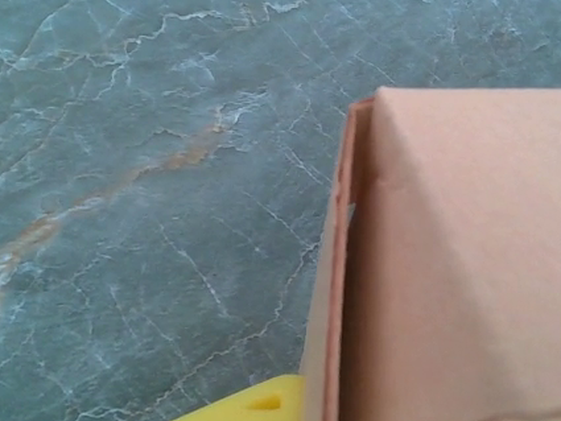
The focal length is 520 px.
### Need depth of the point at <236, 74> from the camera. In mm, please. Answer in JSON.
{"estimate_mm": 166}

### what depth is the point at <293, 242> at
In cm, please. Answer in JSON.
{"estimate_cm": 15.0}

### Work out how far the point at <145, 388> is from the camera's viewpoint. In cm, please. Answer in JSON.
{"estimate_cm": 12.8}

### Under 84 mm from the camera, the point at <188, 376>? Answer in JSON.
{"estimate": false}

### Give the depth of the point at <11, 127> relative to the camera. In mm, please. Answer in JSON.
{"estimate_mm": 142}

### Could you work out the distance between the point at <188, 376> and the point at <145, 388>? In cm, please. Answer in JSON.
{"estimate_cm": 1.0}

